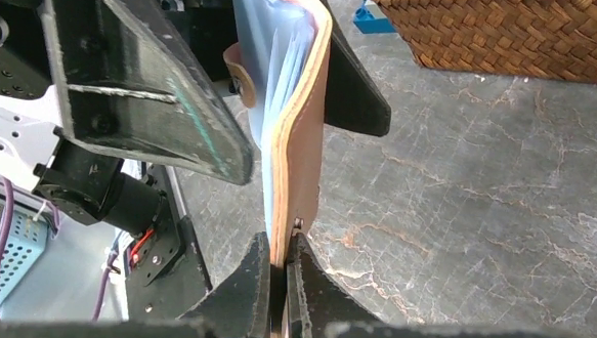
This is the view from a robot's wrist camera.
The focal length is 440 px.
For the point at (237, 330) and the point at (412, 288), whose distance to the camera is larger?
the point at (412, 288)

Figure out whether the point at (565, 217) or the point at (187, 301) is nearer the camera.
the point at (565, 217)

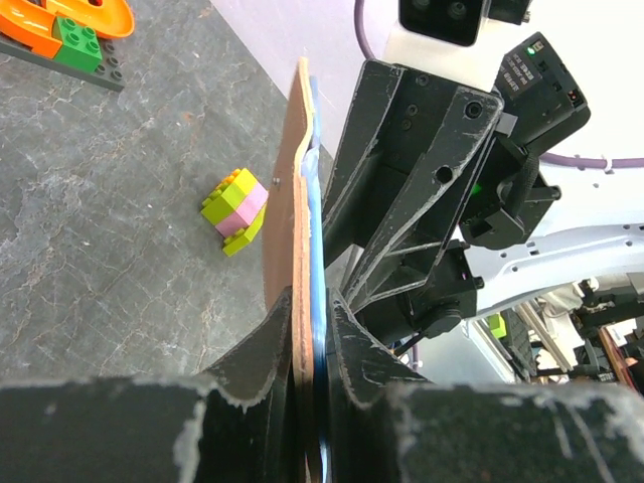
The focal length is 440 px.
For the point at (86, 256) and the point at (219, 415), whose distance to the camera is larger?
the point at (86, 256)

Figure out whether the point at (375, 423) or the point at (25, 265) is nearer the camera.
the point at (375, 423)

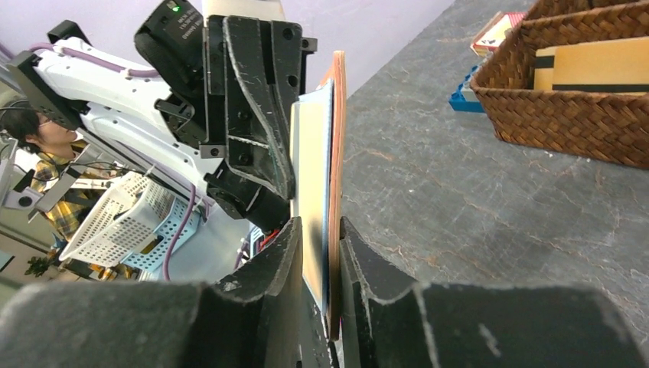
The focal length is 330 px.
For the point at (510, 156) and the point at (103, 125), whose distance to the camera is larger?
the point at (103, 125)

Figure out whether the point at (436, 237) or the point at (160, 239) is nearer the camera.
the point at (436, 237)

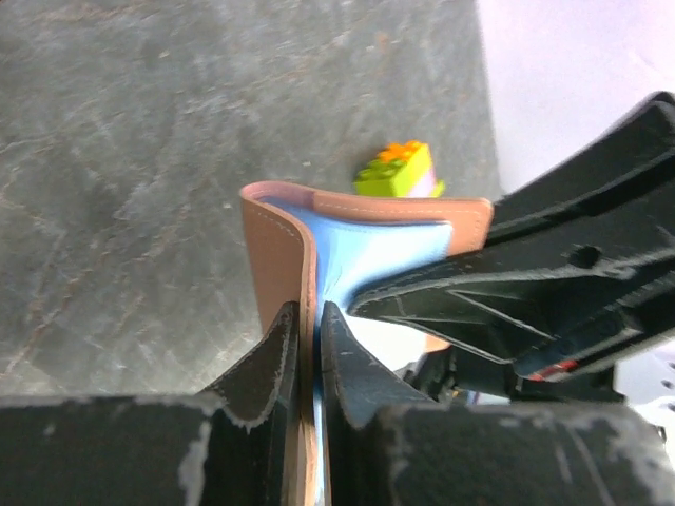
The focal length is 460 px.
For the point at (429, 172) and the point at (167, 32), whose distance to the camera is larger?
the point at (429, 172)

Figure out whether the point at (92, 266) or the point at (505, 174) is nearer the camera.
the point at (92, 266)

